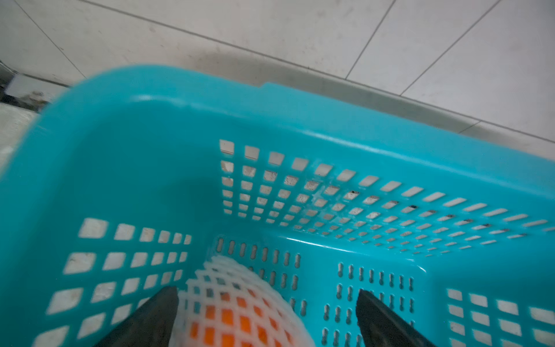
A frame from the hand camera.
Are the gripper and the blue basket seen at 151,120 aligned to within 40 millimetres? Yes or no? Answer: no
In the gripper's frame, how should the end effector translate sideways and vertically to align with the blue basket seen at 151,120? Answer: Move the gripper 0.042 metres left and 0.075 metres up.
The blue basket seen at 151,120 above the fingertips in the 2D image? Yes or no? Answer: Yes.
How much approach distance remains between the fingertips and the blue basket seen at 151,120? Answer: Something like 0.007 metres.
